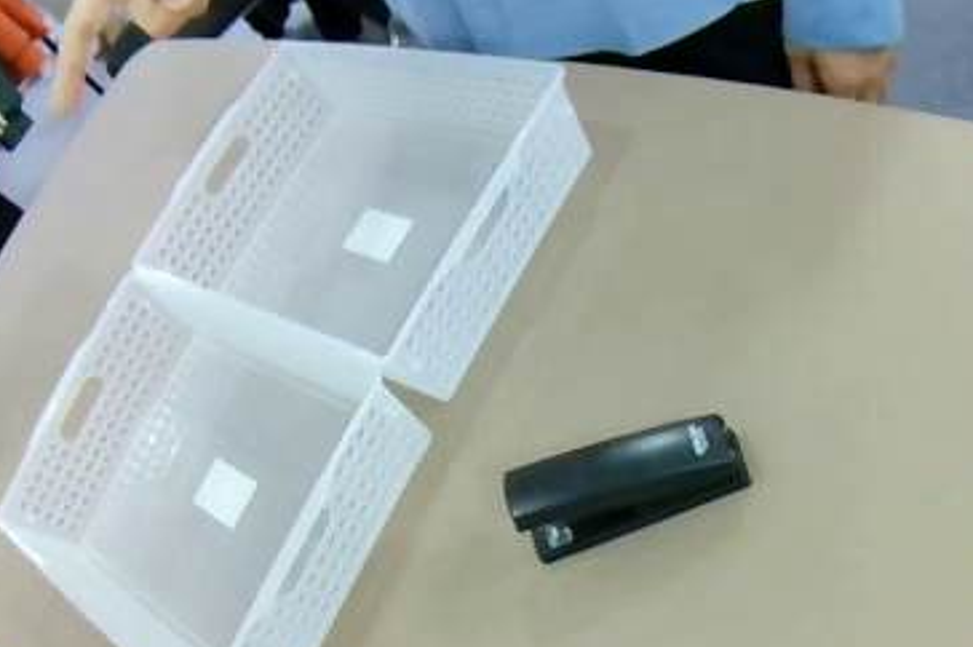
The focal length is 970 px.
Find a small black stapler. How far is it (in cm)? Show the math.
Location: (581, 498)
Edge pixels: (513, 522), (739, 446)
Size in the image = √((739 − 513)² + (522 − 446)²) = 238 px
Real size ≈ 11.5 cm
Depth = focal length × real size / size in the image = 970 × 11.5 / 238 = 46.9 cm
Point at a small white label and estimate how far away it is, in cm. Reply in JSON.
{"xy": [380, 231], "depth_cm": 65.9}
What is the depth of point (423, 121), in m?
0.669
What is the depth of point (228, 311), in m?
0.579
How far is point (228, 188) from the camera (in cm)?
68.4
